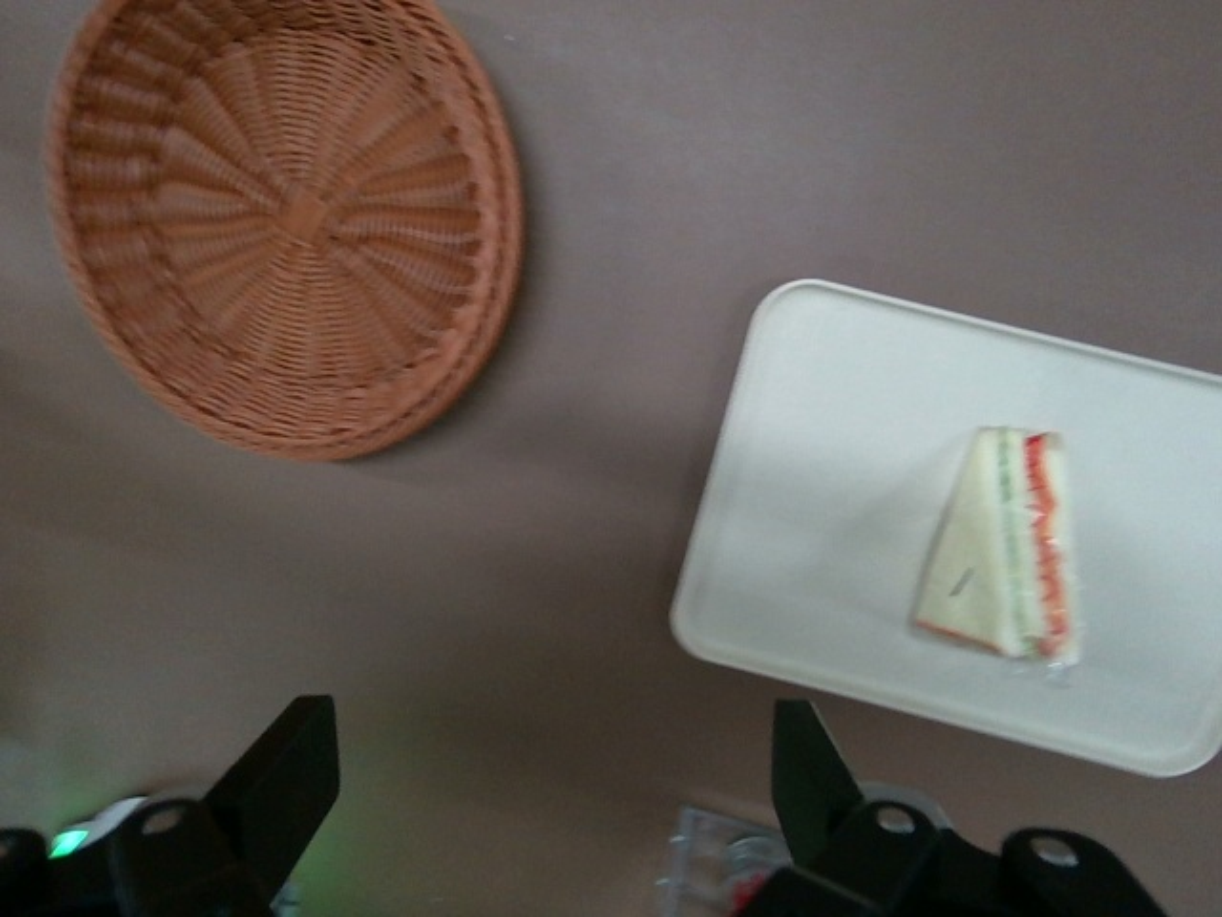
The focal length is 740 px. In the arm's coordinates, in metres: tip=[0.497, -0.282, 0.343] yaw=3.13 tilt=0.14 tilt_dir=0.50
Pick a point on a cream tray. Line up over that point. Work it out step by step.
Cream tray: pixel (841, 440)
Spot straight below the gripper: (657, 428)
Error right in the image ≈ 0.118 m
Error up in the image ≈ -0.008 m
Image right, in the arm's axes = (cos(yaw), sin(yaw)) = (cos(3.13), sin(3.13)) = (-1.000, 0.012)
Image up, in the arm's axes = (-sin(yaw), cos(yaw)) = (-0.012, -1.000)
Move = error right · image right + error up · image up = 0.118 · (-1.000, 0.012) + (-0.008) · (-0.012, -1.000) = (-0.118, 0.009) m
New position = tip + move = (0.497, -0.282) + (-0.118, 0.009) = (0.379, -0.273) m
Length of the move = √((-0.118)² + 0.009²) = 0.118 m
Lined up already (within 0.02 m)? 0.118 ≥ 0.02, so no
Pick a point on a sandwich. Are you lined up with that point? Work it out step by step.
Sandwich: pixel (1003, 545)
Spot straight below the gripper: (657, 428)
Error right in the image ≈ 0.200 m
Error up in the image ≈ -0.055 m
Image right, in the arm's axes = (cos(yaw), sin(yaw)) = (cos(3.13), sin(3.13)) = (-1.000, 0.012)
Image up, in the arm's axes = (-sin(yaw), cos(yaw)) = (-0.012, -1.000)
Move = error right · image right + error up · image up = 0.200 · (-1.000, 0.012) + (-0.055) · (-0.012, -1.000) = (-0.199, 0.057) m
New position = tip + move = (0.497, -0.282) + (-0.199, 0.057) = (0.298, -0.225) m
Length of the move = √((-0.199)² + 0.057²) = 0.207 m
Lined up (within 0.02 m)? 0.207 ≥ 0.02, so no
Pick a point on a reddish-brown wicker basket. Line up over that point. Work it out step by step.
Reddish-brown wicker basket: pixel (287, 220)
Spot straight below the gripper: (657, 428)
Error right in the image ≈ -0.236 m
Error up in the image ≈ 0.136 m
Image right, in the arm's axes = (cos(yaw), sin(yaw)) = (cos(3.13), sin(3.13)) = (-1.000, 0.012)
Image up, in the arm's axes = (-sin(yaw), cos(yaw)) = (-0.012, -1.000)
Move = error right · image right + error up · image up = -0.236 · (-1.000, 0.012) + 0.136 · (-0.012, -1.000) = (0.234, -0.139) m
New position = tip + move = (0.497, -0.282) + (0.234, -0.139) = (0.731, -0.421) m
Length of the move = √(0.234² + (-0.139)²) = 0.272 m
Lined up already (within 0.02 m)? 0.272 ≥ 0.02, so no
